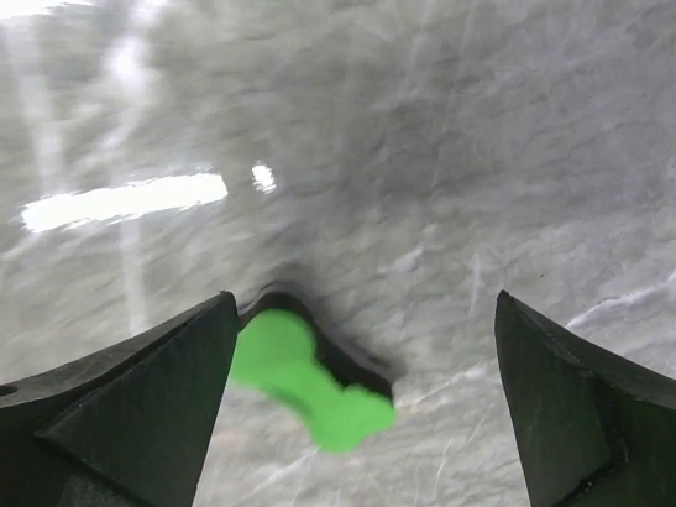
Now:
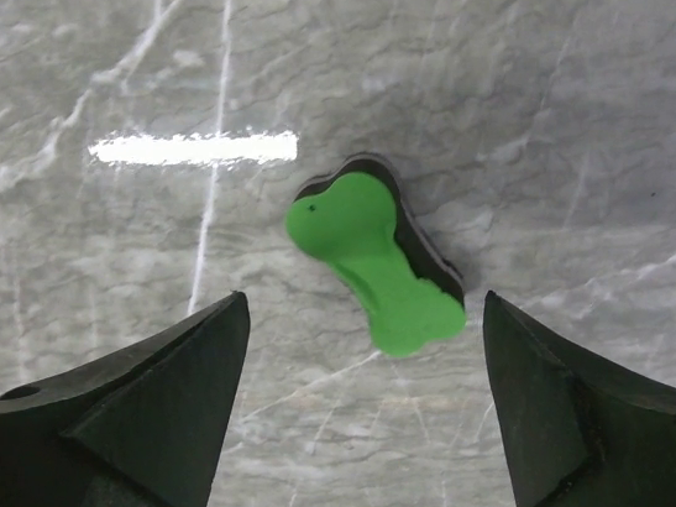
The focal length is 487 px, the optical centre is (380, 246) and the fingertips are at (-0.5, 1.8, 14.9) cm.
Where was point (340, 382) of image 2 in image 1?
[297, 472]
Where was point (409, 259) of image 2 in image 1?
[333, 372]
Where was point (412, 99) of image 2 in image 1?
[309, 233]
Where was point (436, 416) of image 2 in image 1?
[393, 484]
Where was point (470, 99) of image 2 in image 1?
[362, 226]
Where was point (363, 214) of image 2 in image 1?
[283, 345]
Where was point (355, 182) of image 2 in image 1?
[270, 318]
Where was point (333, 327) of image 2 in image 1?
[278, 428]
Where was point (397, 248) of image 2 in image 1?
[320, 366]
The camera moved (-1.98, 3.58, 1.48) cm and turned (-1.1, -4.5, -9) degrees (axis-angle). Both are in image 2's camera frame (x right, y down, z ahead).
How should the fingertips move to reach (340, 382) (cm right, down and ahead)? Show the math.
Match in image 1: (297, 472)
Lens distortion: small
With the camera's turn undone = (297, 472) rotated by (1.1, 4.5, 9) degrees = (304, 446)
Shift in y = 446 - 382 = 64 px
Pixels from centre = 446 - 246 = 200 px
Depth = (focal length * move down - pixels from centre * move ahead) / shift = (487 * 3.58 - 200 * 1.48) / 64 = (1743.46 - 296) / 64 = 1447.46 / 64 = 22.6 cm
Right of the camera = (x - centre x) * depth / focal length = (340 - 380) * 22.6 / 487 = -1.9 cm
Down from the camera = (y - centre y) * depth / focal length = (382 - 246) * 22.6 / 487 = 6.3 cm
From the fingertips = (right, down, depth) - fingertips = (-1.9, 6.3, 22.6) - (-0.5, 1.8, 14.9) = (-1.4, 4.5, 7.7) cm
Would closing now pinch that exact spot? no
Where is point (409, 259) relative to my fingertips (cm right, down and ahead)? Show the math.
Match in image 1: (333, 372)
Lens distortion: small
With the camera's turn undone = (333, 372) rotated by (1.1, 4.5, 9) degrees = (353, 356)
Shift in y = 356 - 259 = 97 px
Pixels from centre = 356 - 246 = 110 px
Depth = (focal length * move down - pixels from centre * move ahead) / shift = (487 * 3.58 - 110 * 1.48) / 97 = (1743.46 - 162.8) / 97 = 1580.66 / 97 = 16.3 cm
Right of the camera = (x - centre x) * depth / focal length = (409 - 380) * 16.3 / 487 = 1.0 cm
Down from the camera = (y - centre y) * depth / focal length = (259 - 246) * 16.3 / 487 = 0.4 cm
From the fingertips = (right, down, depth) - fingertips = (1.0, 0.4, 16.3) - (-0.5, 1.8, 14.9) = (1.5, -1.4, 1.4) cm
Would closing now pinch that exact spot? no
